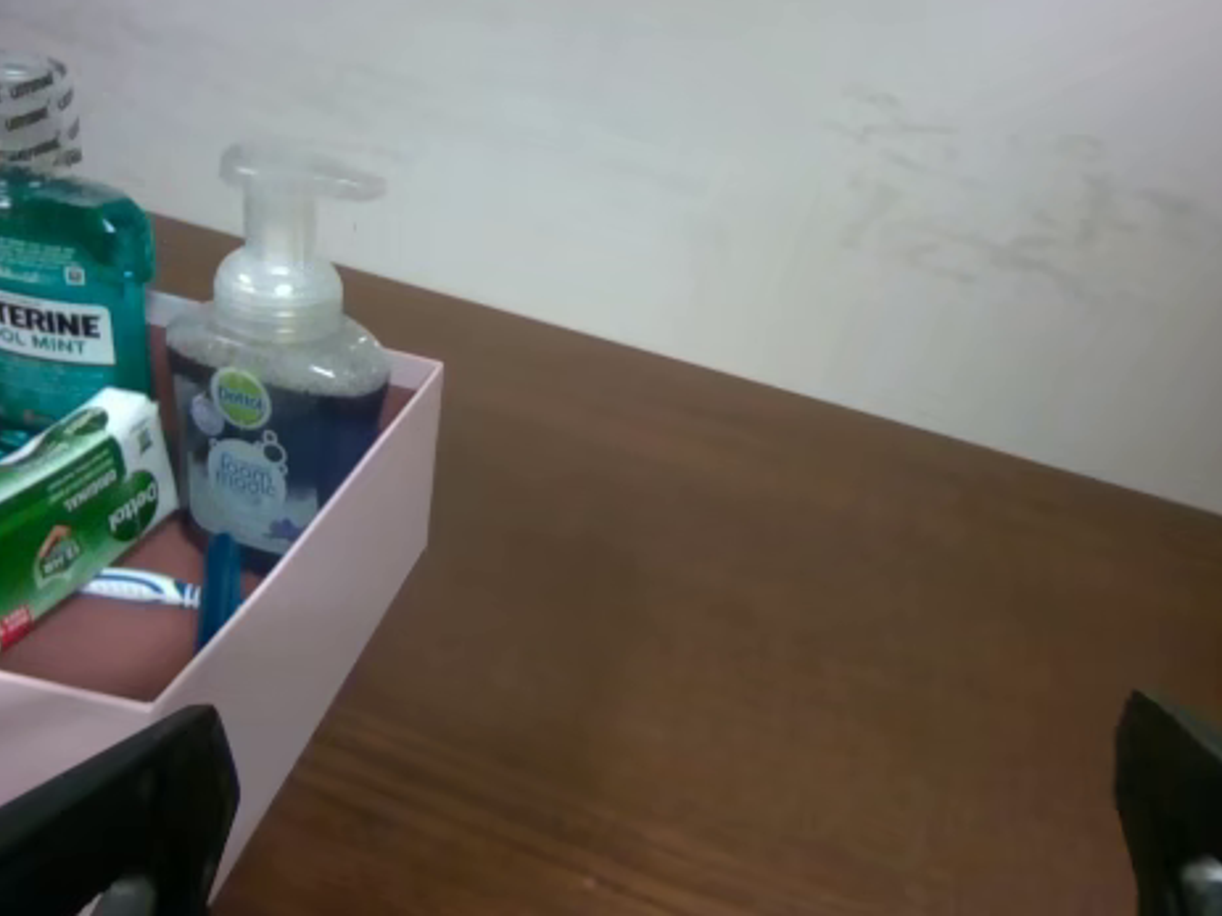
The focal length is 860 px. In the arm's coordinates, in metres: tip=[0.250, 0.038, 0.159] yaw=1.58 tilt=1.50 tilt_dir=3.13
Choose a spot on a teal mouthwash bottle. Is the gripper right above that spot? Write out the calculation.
Teal mouthwash bottle: pixel (38, 238)
Where the gripper would land: below the picture
Offset right in the picture ≈ -0.209 m
Offset up in the picture ≈ 0.229 m
Picture right, in the arm's axes = (cos(yaw), sin(yaw)) = (cos(1.58), sin(1.58)) = (-0.009, 1.000)
Picture up, in the arm's axes = (-sin(yaw), cos(yaw)) = (-1.000, -0.009)
Move = offset right × picture right + offset up × picture up = -0.209 × (-0.009, 1.000) + 0.229 × (-1.000, -0.009) = (-0.227, -0.211) m
New position = tip + move = (0.250, 0.038) + (-0.227, -0.211) = (0.023, -0.173) m
Distance to move = √((-0.227)² + (-0.211)²) = 0.310 m
Lined up (within 0.02 m)? 0.310 ≥ 0.02, so no
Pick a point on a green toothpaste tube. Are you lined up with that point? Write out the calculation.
Green toothpaste tube: pixel (9, 537)
Where the gripper would land: below the picture
Offset right in the picture ≈ -0.186 m
Offset up in the picture ≈ 0.160 m
Picture right, in the arm's axes = (cos(yaw), sin(yaw)) = (cos(1.58), sin(1.58)) = (-0.009, 1.000)
Picture up, in the arm's axes = (-sin(yaw), cos(yaw)) = (-1.000, -0.009)
Move = offset right × picture right + offset up × picture up = -0.186 × (-0.009, 1.000) + 0.160 × (-1.000, -0.009) = (-0.158, -0.187) m
New position = tip + move = (0.250, 0.038) + (-0.158, -0.187) = (0.092, -0.149) m
Distance to move = √((-0.158)² + (-0.187)²) = 0.245 m
Lined up (within 0.02 m)? 0.245 ≥ 0.02, so no
